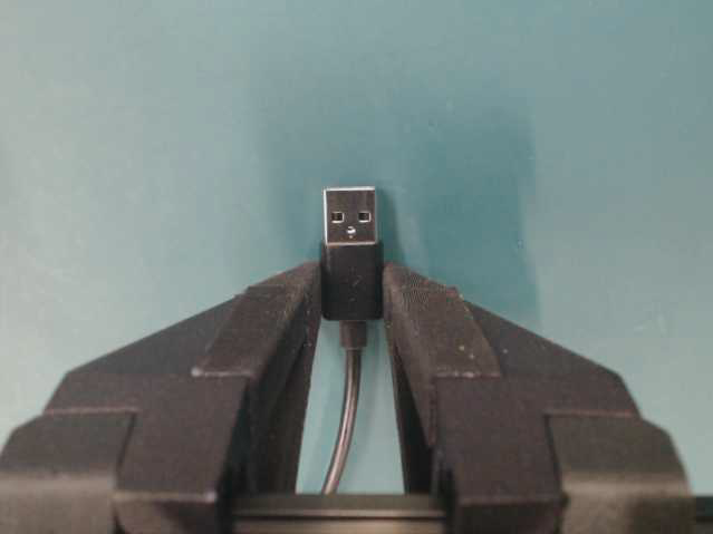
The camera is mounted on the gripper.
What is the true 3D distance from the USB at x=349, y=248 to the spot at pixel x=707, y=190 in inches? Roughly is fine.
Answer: Best guess: 3 inches.
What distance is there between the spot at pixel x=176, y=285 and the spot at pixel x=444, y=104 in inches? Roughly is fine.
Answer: They're about 3 inches apart.
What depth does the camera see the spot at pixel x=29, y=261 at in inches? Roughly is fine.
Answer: About 7 inches.
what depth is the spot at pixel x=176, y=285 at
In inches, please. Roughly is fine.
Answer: About 7 inches from the camera.
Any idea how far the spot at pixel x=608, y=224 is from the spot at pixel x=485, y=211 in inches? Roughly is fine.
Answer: Around 1 inch.
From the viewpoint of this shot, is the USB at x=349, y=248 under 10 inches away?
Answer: yes
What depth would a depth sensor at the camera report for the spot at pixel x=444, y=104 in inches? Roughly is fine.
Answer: 6 inches.
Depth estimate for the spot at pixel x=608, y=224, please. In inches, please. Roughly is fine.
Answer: It's roughly 6 inches from the lens.
